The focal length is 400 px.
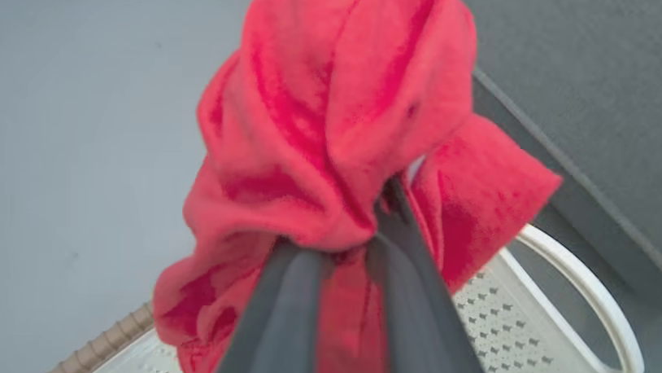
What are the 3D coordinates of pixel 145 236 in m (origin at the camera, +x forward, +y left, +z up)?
(0.382, 0.175, -0.047)

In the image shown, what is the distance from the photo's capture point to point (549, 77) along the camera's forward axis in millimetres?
292

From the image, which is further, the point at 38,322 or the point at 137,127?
the point at 137,127

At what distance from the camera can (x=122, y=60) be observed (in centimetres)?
45.7

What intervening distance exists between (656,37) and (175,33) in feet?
1.559

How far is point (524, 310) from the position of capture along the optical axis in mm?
256

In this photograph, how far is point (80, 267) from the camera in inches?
14.25

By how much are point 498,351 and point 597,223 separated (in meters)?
0.136

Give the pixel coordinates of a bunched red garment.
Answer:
(346, 65)

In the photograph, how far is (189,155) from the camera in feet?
1.382

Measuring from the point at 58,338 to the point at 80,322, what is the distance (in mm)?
21

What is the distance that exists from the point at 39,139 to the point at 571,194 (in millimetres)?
511

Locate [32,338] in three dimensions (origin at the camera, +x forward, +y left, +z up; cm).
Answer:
(33.4, 25.1, -12.8)

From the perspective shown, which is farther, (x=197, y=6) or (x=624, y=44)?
(x=197, y=6)

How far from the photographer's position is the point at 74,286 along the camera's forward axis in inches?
13.99

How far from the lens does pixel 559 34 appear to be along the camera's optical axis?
270 millimetres

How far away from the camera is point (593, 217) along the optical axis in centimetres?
32.2

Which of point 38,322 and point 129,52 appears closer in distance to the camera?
point 38,322
